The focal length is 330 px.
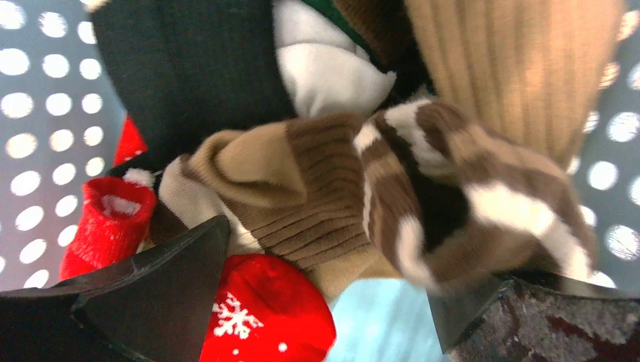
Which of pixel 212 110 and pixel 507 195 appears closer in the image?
pixel 507 195

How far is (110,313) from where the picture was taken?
0.222ft

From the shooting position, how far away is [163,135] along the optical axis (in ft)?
0.45

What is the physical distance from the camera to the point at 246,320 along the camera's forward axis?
0.453 ft

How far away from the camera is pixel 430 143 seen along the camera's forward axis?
0.08 meters

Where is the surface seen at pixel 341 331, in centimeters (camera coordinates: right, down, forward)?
(1.1, 8.5, 18.9)

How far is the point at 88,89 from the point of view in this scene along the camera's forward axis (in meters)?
0.15

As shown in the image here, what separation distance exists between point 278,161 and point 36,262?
11.2 centimetres

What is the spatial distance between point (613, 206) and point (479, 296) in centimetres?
4.0

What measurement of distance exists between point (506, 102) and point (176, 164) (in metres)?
0.12

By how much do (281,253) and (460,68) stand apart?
10.2cm

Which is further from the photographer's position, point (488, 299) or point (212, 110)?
point (212, 110)

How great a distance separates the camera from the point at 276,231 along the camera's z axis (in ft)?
0.46

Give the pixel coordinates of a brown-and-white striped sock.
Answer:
(453, 204)

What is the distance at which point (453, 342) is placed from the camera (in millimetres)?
106

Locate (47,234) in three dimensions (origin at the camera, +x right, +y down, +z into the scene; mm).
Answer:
(-117, 21, 137)

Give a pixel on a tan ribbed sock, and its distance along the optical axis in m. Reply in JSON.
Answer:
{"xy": [513, 68], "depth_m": 0.084}

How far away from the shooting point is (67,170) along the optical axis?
14.3 cm

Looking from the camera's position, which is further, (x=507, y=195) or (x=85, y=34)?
(x=85, y=34)
